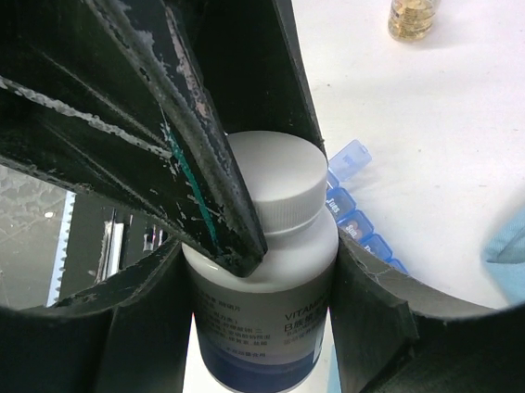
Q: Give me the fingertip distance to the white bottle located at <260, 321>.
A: Estimated at 5 centimeters.
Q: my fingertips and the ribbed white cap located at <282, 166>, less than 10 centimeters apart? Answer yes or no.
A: Yes.
